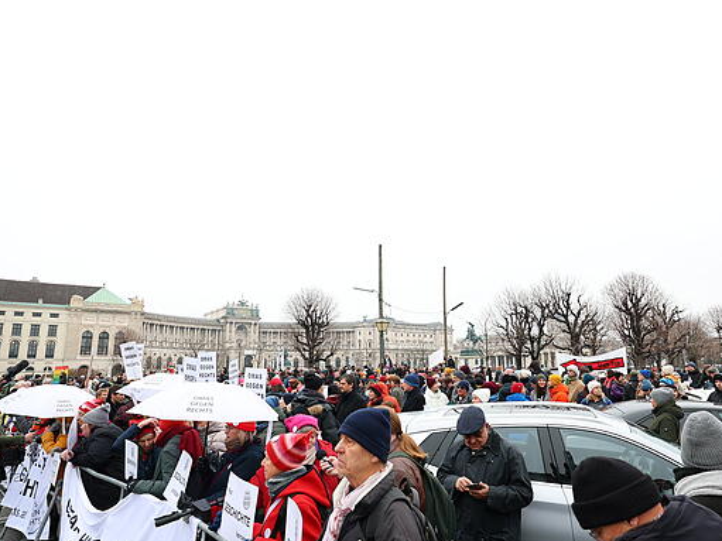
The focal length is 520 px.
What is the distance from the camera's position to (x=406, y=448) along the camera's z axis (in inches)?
162

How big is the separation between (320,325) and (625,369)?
133 feet

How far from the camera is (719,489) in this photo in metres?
2.32

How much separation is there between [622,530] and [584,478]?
232 mm

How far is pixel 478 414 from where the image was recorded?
4.40m

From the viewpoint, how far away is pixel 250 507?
351 centimetres

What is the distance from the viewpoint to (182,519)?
415 centimetres

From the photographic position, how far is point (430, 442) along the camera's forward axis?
5496mm

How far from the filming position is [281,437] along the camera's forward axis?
137 inches

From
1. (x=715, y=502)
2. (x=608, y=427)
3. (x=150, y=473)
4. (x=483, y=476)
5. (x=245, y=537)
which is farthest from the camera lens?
(x=150, y=473)

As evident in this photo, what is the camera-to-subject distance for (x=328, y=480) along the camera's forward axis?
135 inches

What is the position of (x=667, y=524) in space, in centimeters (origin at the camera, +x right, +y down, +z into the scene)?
(105, 87, 165)

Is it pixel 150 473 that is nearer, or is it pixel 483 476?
pixel 483 476

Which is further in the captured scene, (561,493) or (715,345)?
(715,345)

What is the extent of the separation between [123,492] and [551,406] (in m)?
5.18

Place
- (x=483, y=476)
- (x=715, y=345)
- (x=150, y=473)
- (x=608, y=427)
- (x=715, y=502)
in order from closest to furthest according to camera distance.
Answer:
(x=715, y=502), (x=483, y=476), (x=608, y=427), (x=150, y=473), (x=715, y=345)

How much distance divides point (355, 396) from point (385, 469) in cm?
712

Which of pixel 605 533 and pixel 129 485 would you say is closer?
pixel 605 533

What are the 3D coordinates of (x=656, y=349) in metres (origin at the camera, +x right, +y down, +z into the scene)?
(26.24, 7.08, 43.48)

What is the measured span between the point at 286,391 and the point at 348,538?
13.4 m

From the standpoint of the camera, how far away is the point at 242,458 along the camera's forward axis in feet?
16.2

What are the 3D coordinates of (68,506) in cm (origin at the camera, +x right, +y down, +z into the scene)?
(-310, 254, 574)

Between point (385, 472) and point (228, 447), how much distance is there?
110 inches
